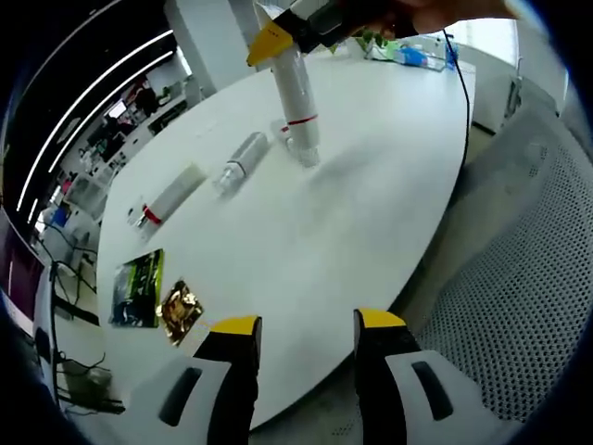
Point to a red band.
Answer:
[152, 215]

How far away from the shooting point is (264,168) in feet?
0.92

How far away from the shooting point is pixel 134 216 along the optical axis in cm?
33.0

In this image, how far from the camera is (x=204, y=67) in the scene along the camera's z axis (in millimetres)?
1781

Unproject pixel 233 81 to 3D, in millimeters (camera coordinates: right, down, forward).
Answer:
(-951, -2032, 2174)

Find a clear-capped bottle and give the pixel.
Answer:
(241, 159)

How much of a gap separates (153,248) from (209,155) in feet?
0.72

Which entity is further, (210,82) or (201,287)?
(210,82)

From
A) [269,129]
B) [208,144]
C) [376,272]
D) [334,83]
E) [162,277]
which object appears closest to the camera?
[376,272]

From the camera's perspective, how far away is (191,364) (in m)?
0.05

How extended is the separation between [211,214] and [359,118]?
29.6 centimetres

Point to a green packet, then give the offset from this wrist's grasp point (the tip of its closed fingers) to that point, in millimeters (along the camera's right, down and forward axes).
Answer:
(139, 287), offset (-234, 45, 82)

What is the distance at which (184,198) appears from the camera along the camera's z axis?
295 millimetres

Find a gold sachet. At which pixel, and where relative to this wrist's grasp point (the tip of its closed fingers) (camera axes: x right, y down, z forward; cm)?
(181, 308), offset (-13.3, 4.7, 5.5)

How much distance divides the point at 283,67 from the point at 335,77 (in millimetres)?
507

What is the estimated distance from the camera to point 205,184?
0.30 m

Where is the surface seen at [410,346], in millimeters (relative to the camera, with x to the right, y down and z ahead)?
(48, 53, 63)

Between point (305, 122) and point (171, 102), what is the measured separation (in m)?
3.01

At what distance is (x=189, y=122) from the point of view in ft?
2.02

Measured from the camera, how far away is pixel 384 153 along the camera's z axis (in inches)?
9.50

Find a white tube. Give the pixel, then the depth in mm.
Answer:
[298, 107], 172 mm

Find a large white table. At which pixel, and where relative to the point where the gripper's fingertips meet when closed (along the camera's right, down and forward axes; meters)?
[371, 214], offset (0.075, -0.059, 0.069)

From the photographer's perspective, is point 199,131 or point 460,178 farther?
point 199,131
